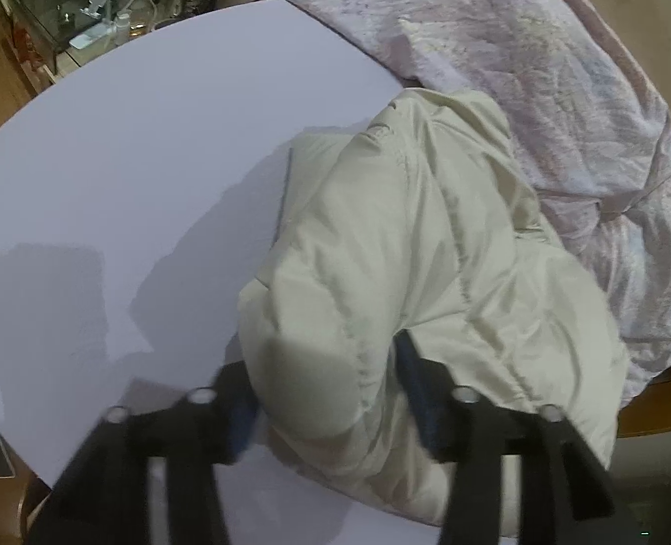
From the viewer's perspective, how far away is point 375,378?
10.1 centimetres

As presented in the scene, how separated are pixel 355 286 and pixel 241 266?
9.1 cm

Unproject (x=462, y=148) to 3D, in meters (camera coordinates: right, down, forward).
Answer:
(0.076, -0.074, 0.159)

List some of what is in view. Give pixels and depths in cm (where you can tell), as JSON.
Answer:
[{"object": "glass case", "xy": [55, 1]}, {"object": "cream padded jacket", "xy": [411, 258], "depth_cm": 12.0}, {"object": "crumpled pinkish quilt", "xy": [559, 105], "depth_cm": 25.8}]

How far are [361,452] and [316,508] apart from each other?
0.087m

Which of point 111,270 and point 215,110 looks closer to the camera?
point 111,270

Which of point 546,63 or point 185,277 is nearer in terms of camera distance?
point 185,277

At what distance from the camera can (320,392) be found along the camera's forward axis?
0.088 metres

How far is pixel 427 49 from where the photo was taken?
26.5 cm

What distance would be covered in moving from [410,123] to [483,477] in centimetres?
15.1

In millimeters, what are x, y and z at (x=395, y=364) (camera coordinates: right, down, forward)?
(24, 37, 115)

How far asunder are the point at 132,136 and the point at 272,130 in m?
0.101

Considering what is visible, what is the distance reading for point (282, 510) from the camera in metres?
0.135

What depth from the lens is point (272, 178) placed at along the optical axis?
7.49 inches

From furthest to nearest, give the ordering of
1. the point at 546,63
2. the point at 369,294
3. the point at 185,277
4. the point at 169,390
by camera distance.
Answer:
the point at 546,63
the point at 185,277
the point at 169,390
the point at 369,294

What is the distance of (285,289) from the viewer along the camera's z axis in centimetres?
9.1

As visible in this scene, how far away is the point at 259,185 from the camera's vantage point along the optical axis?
18.4 centimetres

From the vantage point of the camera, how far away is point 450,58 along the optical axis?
0.272 metres
